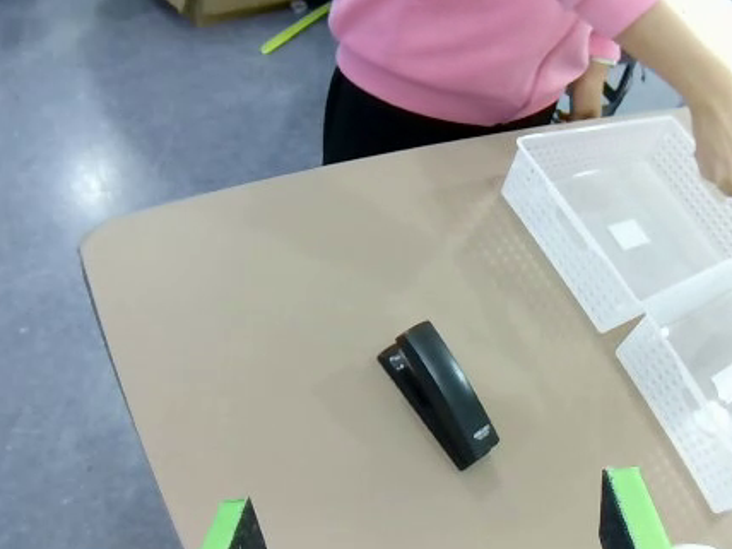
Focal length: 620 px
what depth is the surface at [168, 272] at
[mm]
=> 518 mm
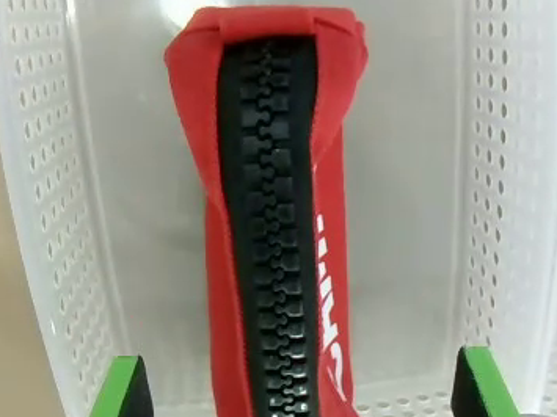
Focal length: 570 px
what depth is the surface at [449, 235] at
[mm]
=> 294 mm
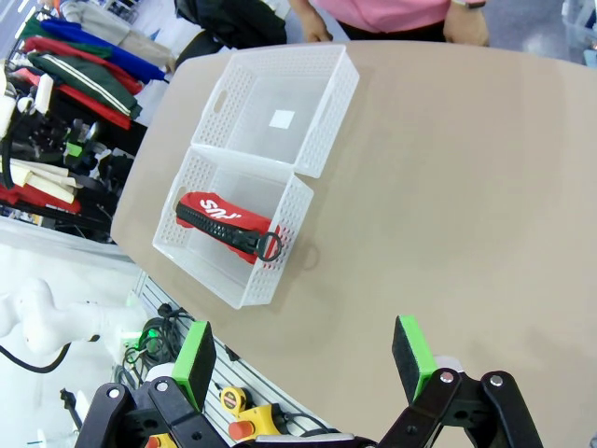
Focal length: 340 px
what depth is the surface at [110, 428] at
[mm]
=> 73 mm
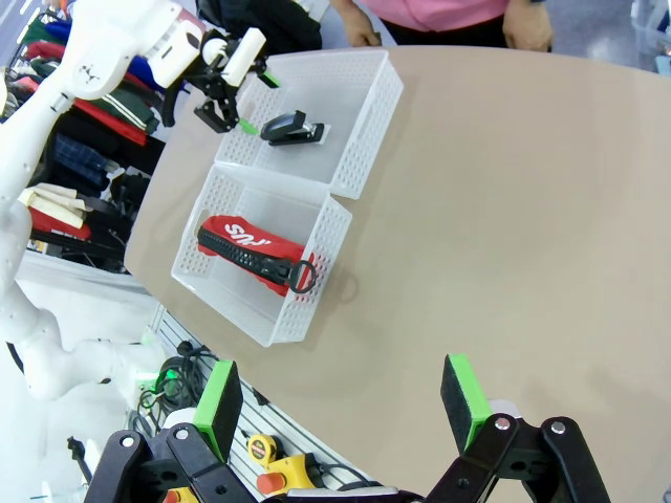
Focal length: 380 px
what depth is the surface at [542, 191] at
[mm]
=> 380 mm
